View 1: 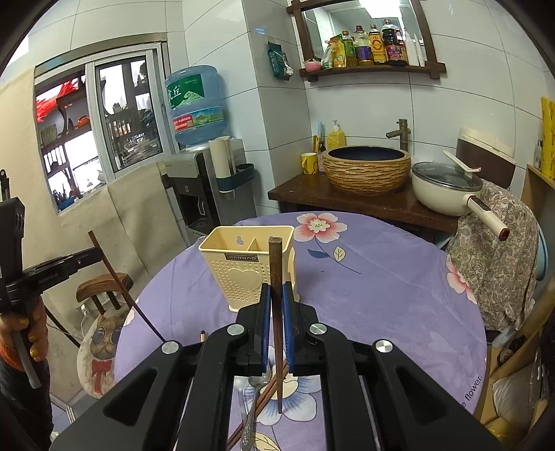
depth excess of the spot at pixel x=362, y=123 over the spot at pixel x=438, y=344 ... 72cm
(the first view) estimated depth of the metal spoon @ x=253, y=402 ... 23cm
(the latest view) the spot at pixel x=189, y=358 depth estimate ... 6cm
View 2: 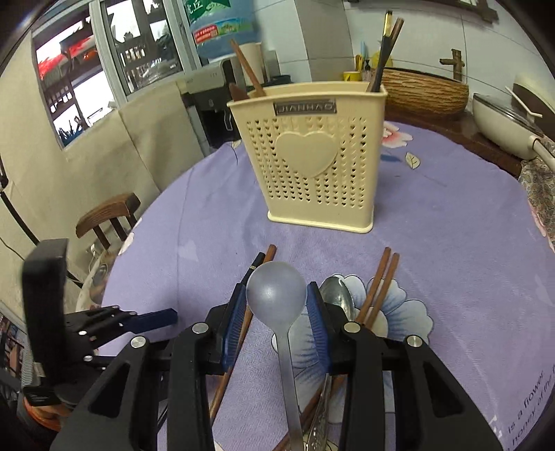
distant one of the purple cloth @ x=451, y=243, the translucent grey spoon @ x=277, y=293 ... the purple cloth
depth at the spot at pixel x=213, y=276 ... 23cm
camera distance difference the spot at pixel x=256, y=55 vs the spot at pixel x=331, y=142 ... 37cm
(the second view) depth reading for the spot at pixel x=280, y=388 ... 14cm
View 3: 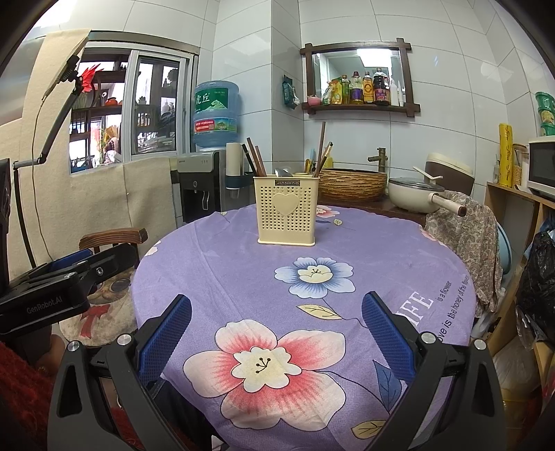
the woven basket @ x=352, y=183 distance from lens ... 91cm
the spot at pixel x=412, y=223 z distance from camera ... 57cm
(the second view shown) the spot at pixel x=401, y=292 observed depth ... 17cm
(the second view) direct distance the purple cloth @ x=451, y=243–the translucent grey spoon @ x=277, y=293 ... 22cm
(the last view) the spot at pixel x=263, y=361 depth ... 19cm
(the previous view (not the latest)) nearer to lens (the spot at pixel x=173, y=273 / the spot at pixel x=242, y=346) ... the spot at pixel x=242, y=346
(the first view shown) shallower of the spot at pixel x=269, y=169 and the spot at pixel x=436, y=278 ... the spot at pixel x=436, y=278
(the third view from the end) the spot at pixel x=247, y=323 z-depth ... 8cm
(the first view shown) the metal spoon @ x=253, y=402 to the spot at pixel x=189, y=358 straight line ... 26cm
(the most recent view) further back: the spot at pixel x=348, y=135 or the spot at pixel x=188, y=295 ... the spot at pixel x=348, y=135
